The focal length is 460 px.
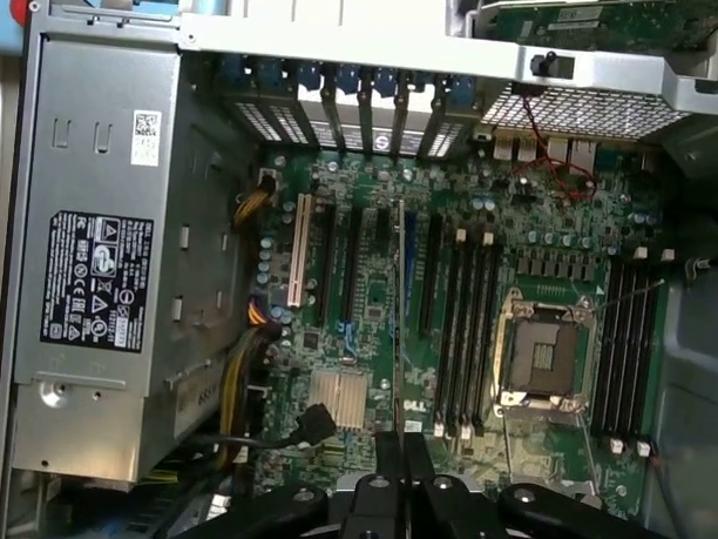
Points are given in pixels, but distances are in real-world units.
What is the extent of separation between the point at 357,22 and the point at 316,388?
0.295 meters

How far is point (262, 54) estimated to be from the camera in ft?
0.696

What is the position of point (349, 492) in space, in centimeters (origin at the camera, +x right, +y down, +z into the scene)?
(-0.2, 5.2, 10.6)

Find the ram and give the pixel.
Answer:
(398, 327)

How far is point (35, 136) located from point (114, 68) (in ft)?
0.163

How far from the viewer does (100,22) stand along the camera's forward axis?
214 mm

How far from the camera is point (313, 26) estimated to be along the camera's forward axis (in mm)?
210

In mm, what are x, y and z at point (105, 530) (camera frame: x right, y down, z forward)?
(-152, 156, 274)

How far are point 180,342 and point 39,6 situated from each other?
0.174 meters

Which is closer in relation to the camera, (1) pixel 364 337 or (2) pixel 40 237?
(2) pixel 40 237

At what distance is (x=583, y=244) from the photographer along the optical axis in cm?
34.9

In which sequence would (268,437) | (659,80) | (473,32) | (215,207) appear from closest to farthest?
(659,80), (215,207), (473,32), (268,437)

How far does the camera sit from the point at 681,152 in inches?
11.45

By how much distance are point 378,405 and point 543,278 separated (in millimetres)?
163

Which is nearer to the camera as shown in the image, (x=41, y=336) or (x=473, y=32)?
(x=41, y=336)

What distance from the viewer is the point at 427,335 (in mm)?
362

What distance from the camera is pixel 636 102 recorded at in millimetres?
256

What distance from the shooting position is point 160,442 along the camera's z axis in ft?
0.800
